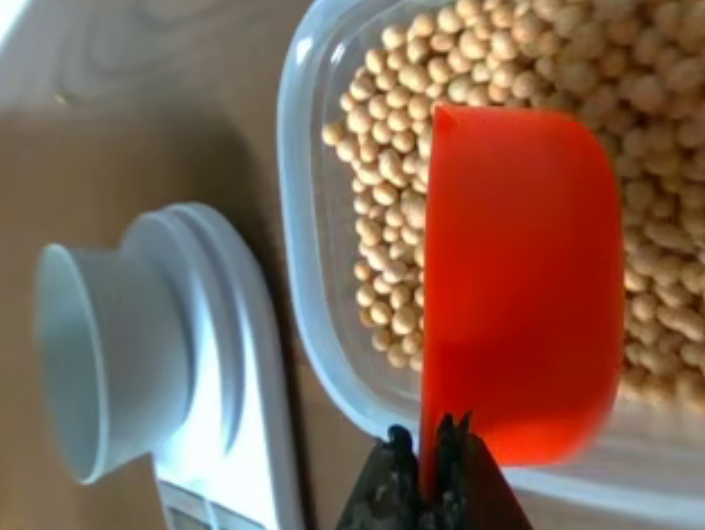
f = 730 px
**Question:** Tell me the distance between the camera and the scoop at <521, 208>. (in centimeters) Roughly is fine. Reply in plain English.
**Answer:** 11 centimetres from the camera.

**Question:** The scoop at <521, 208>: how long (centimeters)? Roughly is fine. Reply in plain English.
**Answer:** About 6 centimetres, I think.

